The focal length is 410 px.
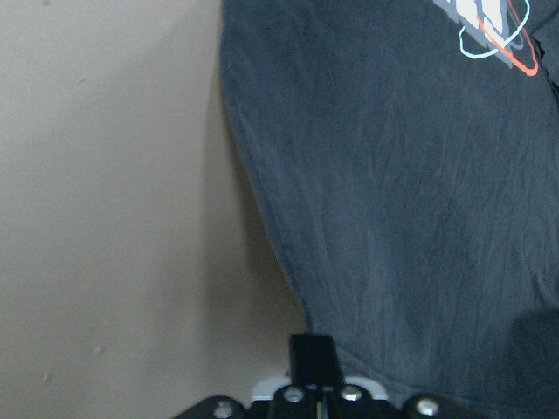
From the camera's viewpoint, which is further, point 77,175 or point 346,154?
point 346,154

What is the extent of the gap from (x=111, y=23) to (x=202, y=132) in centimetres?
8.5

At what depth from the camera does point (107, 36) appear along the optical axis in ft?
0.818

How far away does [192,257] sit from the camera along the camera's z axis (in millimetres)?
256

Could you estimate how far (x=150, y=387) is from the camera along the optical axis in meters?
0.234

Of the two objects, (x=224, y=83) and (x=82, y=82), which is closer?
(x=82, y=82)

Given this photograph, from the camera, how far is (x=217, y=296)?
0.260 metres

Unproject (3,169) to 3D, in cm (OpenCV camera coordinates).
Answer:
(-14.4, -2.2, 21.2)

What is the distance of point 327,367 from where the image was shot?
12.7 centimetres

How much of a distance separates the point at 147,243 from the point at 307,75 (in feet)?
0.534

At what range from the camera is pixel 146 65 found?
259 millimetres

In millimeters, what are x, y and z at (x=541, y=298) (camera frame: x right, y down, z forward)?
(233, 78, 361)

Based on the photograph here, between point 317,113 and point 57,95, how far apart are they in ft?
0.543

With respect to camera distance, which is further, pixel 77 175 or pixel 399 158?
pixel 399 158

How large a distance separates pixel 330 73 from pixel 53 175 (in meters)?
0.199

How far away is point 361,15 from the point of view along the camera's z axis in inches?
12.95

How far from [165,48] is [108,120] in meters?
0.063

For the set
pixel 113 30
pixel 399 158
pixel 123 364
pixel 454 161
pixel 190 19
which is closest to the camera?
pixel 123 364

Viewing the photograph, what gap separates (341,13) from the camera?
0.319 metres

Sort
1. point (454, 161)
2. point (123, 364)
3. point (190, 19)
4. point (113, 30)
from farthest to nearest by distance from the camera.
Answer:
point (454, 161) > point (190, 19) > point (113, 30) > point (123, 364)

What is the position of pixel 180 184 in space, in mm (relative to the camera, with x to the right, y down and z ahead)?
(-63, -17, 259)

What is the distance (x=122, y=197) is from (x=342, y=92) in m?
0.175

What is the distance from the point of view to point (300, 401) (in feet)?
0.348
